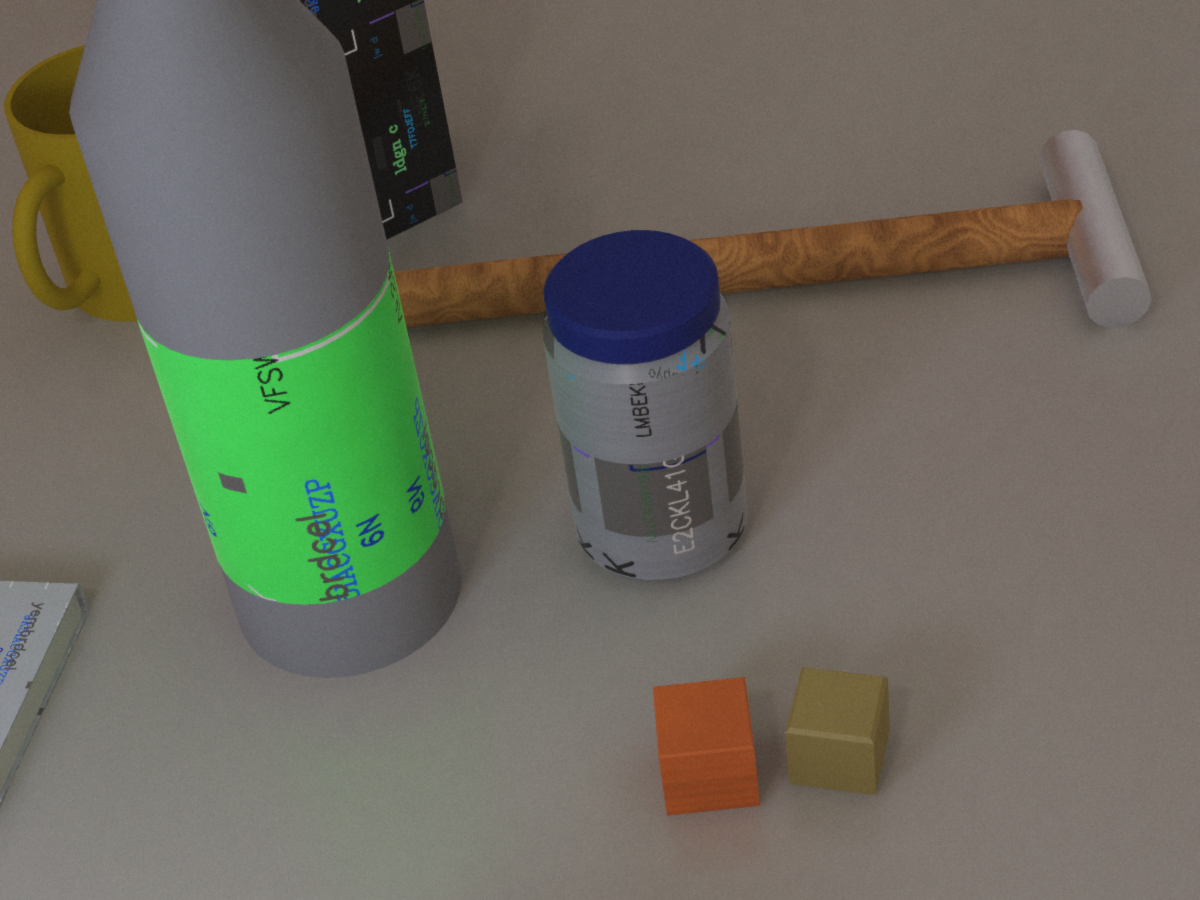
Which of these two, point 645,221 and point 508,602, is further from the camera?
point 645,221

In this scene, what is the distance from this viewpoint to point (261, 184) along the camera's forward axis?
0.637 meters

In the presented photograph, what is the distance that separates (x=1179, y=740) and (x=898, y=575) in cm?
12.4

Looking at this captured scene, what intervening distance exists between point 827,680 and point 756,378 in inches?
7.90

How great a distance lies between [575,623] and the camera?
78.8 cm

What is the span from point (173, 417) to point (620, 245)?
170 millimetres

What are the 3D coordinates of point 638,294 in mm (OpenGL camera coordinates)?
(13, 54, -731)

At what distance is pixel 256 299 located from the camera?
66.2 centimetres

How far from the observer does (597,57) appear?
1.086m

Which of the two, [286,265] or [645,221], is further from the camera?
[645,221]

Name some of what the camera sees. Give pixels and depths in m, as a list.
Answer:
- block (705,746): 0.695 m
- hammer (863,251): 0.905 m

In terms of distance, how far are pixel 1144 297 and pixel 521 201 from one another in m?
0.299

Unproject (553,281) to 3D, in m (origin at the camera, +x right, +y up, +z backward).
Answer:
(-0.017, 0.060, -0.742)

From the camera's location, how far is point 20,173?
1.066 m

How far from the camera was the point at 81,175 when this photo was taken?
2.976ft

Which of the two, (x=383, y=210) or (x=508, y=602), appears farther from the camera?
(x=383, y=210)

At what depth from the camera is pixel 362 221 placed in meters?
0.678

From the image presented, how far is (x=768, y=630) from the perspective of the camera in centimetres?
77.4
